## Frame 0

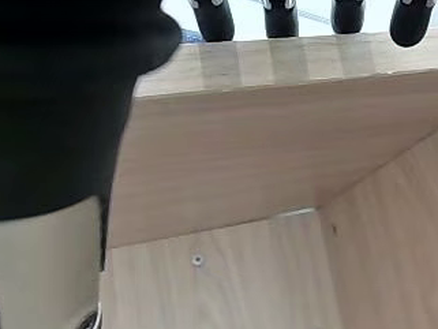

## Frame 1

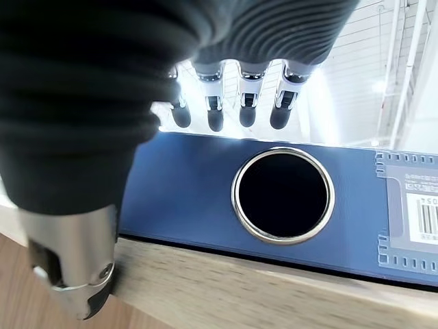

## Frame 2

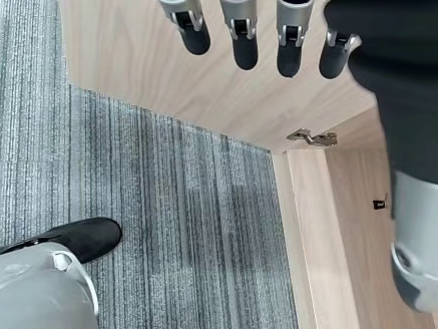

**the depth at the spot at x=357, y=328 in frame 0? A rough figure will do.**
17 inches

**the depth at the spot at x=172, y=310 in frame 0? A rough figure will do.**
18 inches

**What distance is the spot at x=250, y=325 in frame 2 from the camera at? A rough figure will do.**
24 inches

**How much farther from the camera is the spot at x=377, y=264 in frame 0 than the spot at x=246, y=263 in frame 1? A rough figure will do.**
11 inches

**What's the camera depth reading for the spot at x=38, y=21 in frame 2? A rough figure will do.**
24 inches

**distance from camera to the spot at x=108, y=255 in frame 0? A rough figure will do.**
18 inches

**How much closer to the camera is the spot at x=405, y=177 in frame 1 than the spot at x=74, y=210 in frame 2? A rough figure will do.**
18 inches

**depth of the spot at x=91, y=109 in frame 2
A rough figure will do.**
24 inches

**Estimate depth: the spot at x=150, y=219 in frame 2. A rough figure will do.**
23 inches

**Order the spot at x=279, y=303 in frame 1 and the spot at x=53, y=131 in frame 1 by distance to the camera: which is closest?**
the spot at x=53, y=131 in frame 1

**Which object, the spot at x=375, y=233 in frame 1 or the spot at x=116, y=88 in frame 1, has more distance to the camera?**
the spot at x=375, y=233 in frame 1

